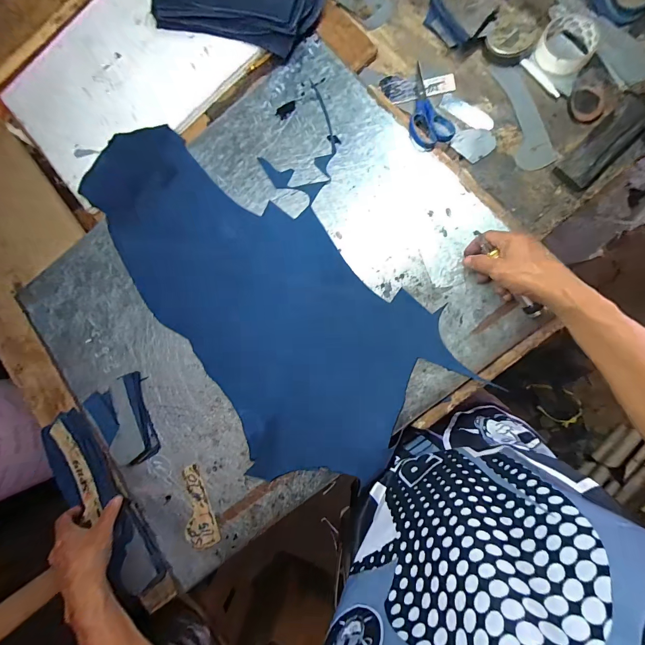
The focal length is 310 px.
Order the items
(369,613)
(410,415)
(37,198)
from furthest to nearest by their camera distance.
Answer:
(37,198) > (410,415) > (369,613)

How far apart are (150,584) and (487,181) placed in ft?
2.802

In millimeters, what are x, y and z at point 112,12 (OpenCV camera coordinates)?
(-401, -592, 590)

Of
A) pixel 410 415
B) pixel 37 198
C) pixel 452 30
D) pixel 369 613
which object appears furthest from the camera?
pixel 37 198

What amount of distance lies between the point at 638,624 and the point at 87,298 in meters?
0.763

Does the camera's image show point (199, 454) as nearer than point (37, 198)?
Yes

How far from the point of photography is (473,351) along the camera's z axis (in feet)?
1.509

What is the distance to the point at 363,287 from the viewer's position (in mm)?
502

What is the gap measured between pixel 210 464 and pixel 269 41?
0.730m

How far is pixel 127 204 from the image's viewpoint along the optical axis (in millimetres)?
586

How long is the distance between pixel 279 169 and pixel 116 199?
0.316 m

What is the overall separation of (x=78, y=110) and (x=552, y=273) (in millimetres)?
856

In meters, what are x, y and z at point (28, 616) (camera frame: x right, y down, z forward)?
(-0.394, 0.393, 0.414)

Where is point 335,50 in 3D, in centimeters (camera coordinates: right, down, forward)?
(2.3, -47.9, 54.4)

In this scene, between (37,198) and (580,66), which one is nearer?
(580,66)

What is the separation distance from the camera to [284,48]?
1.768ft

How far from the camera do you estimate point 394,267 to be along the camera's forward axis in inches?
19.56

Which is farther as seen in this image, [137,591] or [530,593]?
[137,591]

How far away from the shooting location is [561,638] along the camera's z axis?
175mm

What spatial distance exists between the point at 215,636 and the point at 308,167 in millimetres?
1645

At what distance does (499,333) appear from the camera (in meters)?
0.453

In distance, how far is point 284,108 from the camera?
0.557 meters

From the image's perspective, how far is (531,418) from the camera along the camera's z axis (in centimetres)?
127.7
